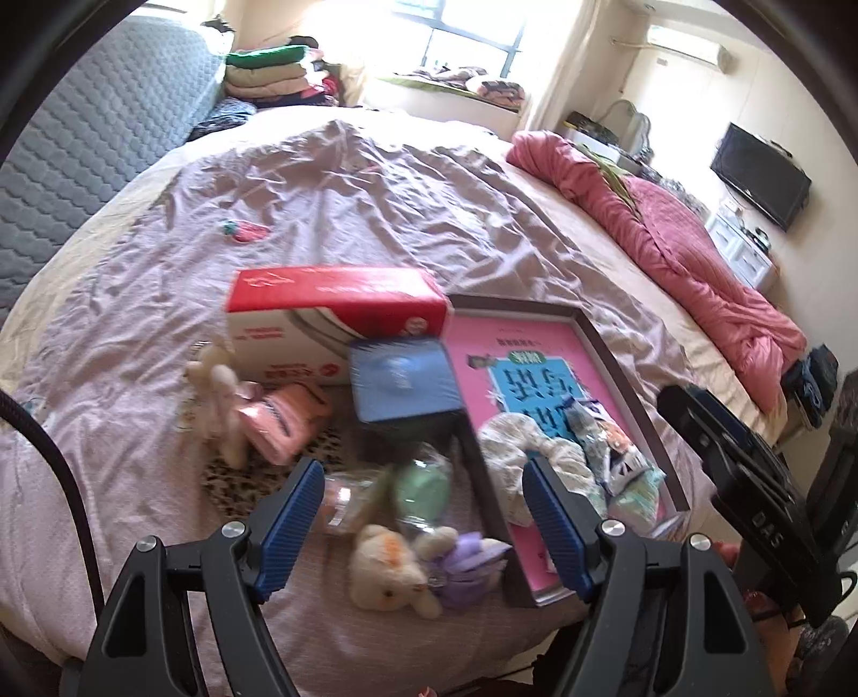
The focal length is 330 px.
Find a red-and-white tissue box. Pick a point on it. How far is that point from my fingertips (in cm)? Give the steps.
Where the fingertips would meet: pixel (425, 460), depth ≈ 13.1 cm
Red-and-white tissue box: pixel (293, 320), depth ≈ 22.5 cm
Ahead = object depth - fingertip depth = 22.5 - 13.1 = 9.4 cm
Right of the fingertips ≈ -9.6 cm
Down from the fingertips ≈ -7.4 cm
Straight-line distance = √(ahead² + right² + down²) = √(9.4² + (-9.6)² + (-7.4)²) = 15.3 cm
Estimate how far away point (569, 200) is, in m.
0.930
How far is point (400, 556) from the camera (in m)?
0.177
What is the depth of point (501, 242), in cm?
53.8
